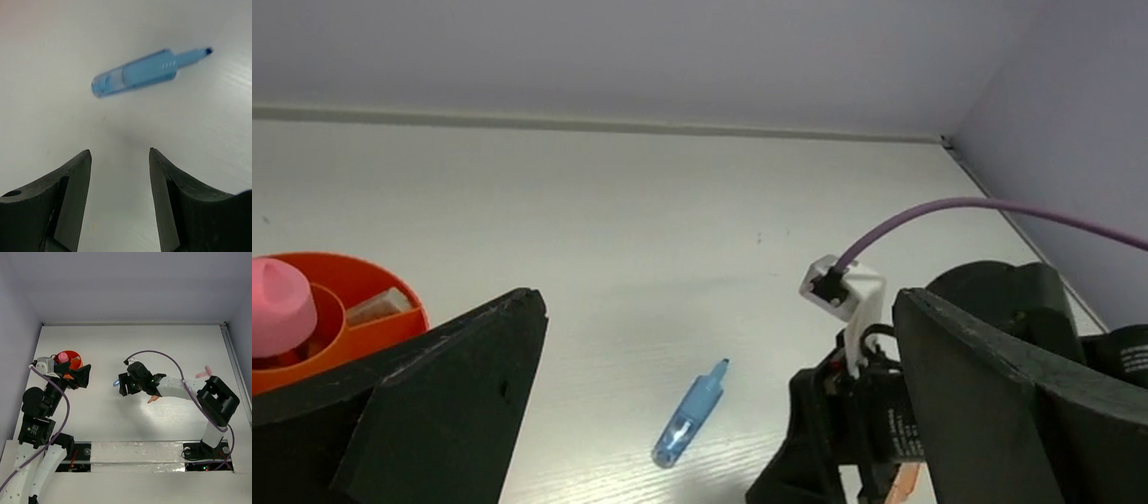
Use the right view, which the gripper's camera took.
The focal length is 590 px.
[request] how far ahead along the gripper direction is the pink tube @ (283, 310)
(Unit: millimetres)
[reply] around 73mm
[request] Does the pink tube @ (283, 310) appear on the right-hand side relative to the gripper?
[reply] no
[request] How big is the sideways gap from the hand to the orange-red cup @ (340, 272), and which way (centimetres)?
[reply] 25.5cm to the left
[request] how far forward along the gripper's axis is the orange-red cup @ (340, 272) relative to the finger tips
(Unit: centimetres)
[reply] around 14.2cm
